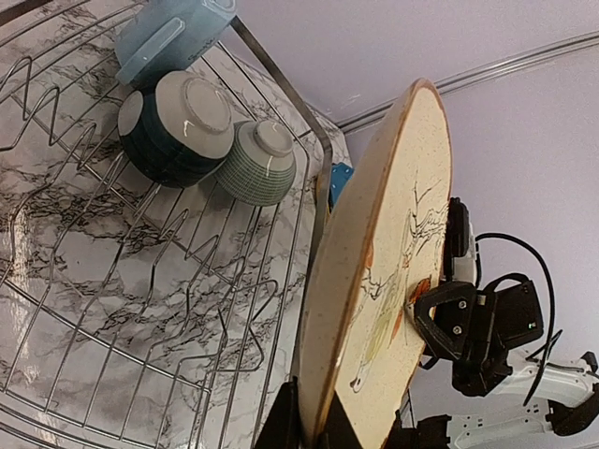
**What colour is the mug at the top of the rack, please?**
The mug is pale blue.

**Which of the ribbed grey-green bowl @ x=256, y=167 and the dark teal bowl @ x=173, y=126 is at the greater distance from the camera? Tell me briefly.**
the ribbed grey-green bowl

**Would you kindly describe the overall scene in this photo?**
A wire dish rack stands on a marble-patterned surface and holds a mug and two bowls. A decorated plate is held close to the camera by the gripper, in front of a plain pale wall. Part of a robot arm with black and white parts and a cable is visible on the right.

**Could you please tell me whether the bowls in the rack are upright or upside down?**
The bowls are resting upside down, tilted in the rack.

